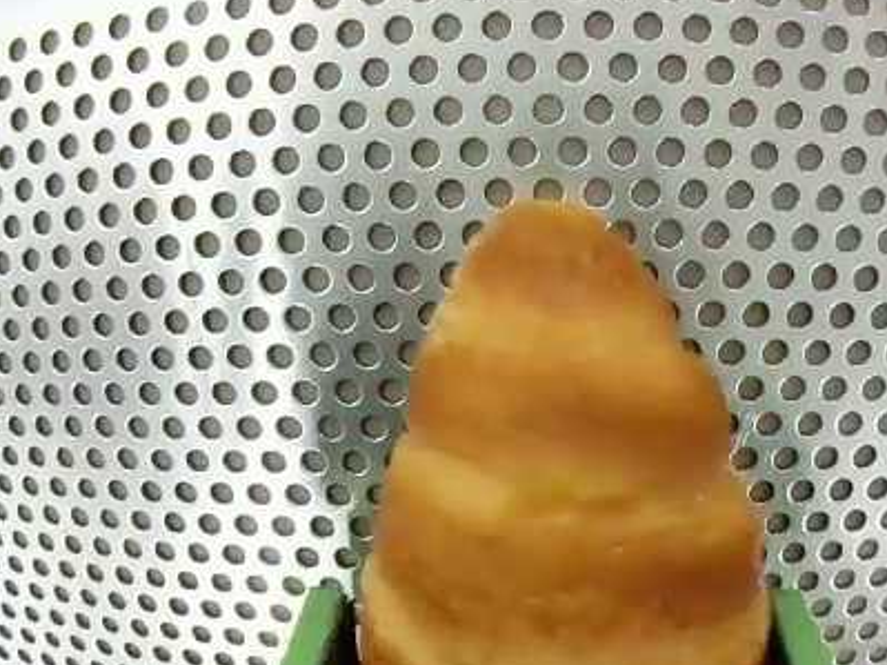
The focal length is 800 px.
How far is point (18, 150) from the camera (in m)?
0.127
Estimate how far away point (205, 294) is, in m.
0.137
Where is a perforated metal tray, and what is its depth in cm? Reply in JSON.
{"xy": [187, 121], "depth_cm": 12.7}
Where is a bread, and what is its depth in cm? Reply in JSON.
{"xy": [563, 619], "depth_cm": 10.1}
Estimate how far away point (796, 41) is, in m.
0.125
